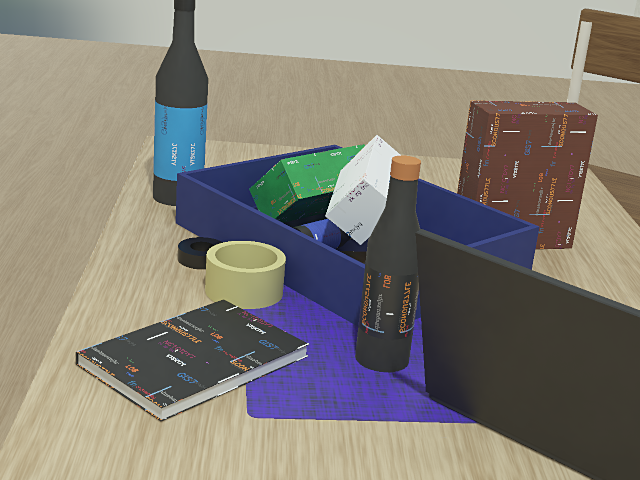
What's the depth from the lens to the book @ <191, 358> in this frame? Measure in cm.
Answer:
Roughly 105.3 centimeters.
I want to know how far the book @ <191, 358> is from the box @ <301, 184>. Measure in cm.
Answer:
Approximately 40.8 centimeters.
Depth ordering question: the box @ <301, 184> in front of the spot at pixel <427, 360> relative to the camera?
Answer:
No
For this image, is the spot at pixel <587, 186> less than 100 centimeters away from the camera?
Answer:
No
